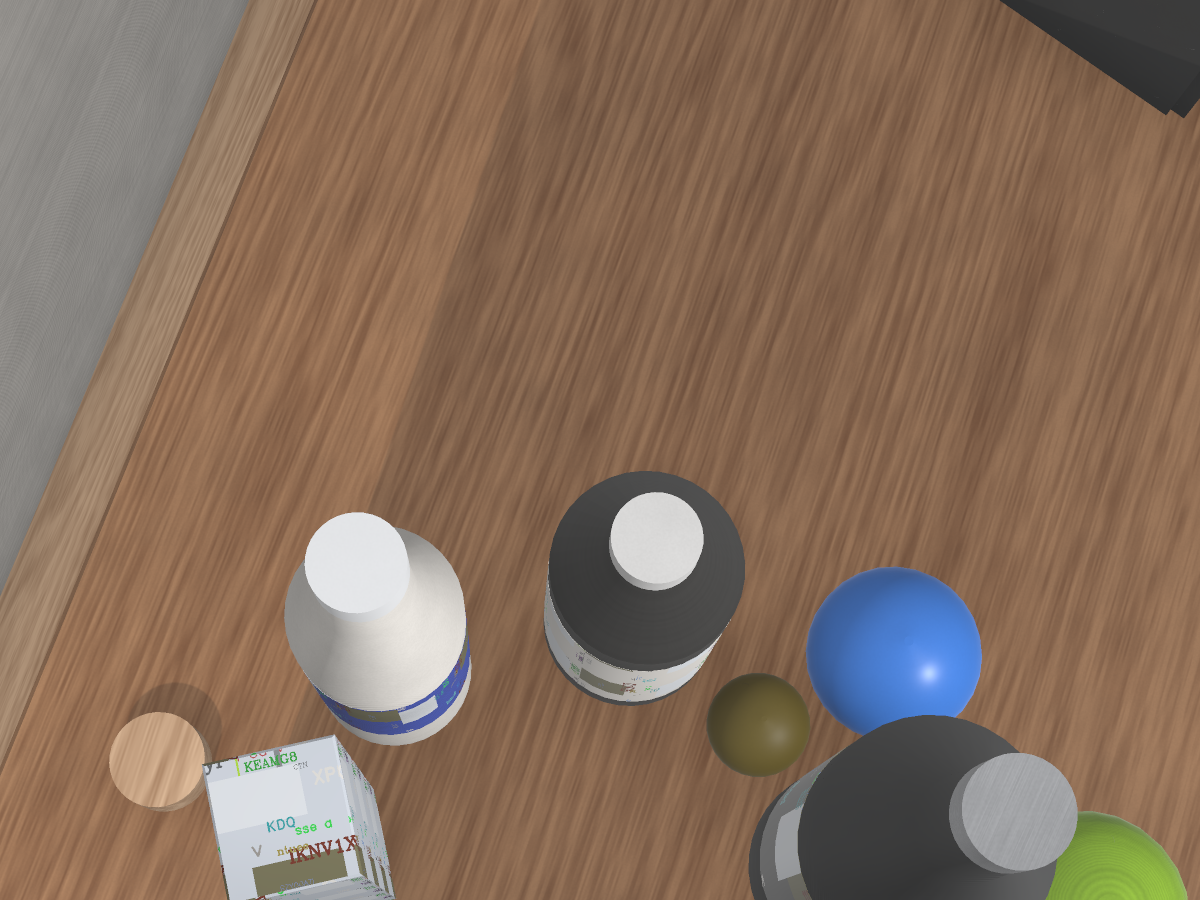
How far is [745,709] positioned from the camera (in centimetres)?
83.6

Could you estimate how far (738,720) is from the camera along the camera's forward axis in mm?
835

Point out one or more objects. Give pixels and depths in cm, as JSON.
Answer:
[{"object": "ball", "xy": [758, 724], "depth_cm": 83.3}]

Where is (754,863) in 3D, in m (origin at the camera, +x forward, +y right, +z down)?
(0.840, 0.059, 0.157)

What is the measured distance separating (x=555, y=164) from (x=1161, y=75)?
0.253 meters

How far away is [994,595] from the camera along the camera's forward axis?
0.889 m

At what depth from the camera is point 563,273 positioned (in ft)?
2.994

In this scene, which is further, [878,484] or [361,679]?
[878,484]

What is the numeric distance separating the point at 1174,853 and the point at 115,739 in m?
0.412

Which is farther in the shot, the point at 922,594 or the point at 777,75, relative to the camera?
the point at 777,75

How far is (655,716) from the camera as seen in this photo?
2.861 ft

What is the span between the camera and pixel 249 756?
661 millimetres

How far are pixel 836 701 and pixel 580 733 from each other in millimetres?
105

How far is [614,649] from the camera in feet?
2.473

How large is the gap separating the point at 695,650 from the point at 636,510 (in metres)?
0.068

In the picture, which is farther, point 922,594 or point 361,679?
point 922,594

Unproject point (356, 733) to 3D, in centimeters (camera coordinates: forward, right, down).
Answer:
(85.3, -9.4, 10.9)

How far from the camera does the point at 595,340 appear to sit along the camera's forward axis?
90.7 cm
